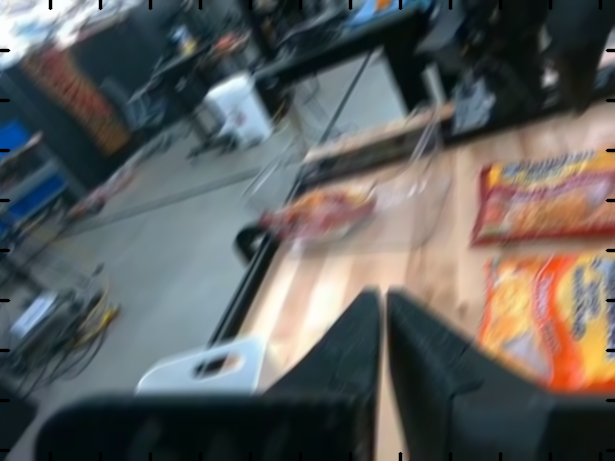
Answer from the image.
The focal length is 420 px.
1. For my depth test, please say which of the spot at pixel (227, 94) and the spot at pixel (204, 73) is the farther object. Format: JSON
{"value": "spot at pixel (204, 73)"}
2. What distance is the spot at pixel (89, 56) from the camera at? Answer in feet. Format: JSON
{"value_ft": 17.5}
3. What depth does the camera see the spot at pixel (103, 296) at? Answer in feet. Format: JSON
{"value_ft": 10.3}
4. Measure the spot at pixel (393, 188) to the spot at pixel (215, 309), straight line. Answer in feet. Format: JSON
{"value_ft": 6.6}
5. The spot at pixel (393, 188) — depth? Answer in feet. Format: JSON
{"value_ft": 1.5}
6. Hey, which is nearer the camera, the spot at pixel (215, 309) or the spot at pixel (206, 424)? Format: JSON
{"value": "spot at pixel (206, 424)"}
